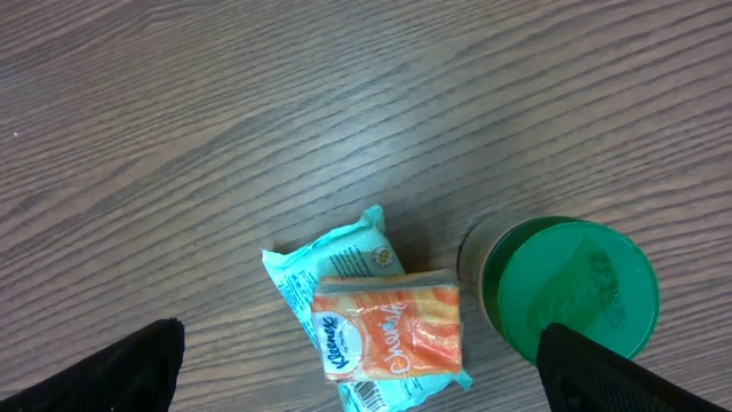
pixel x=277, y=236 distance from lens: 243 millimetres
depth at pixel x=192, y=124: 245 millimetres
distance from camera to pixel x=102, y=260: 251 millimetres
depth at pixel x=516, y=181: 233 millimetres
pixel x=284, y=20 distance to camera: 239 millimetres
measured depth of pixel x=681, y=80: 225 millimetres
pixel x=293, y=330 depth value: 244 millimetres
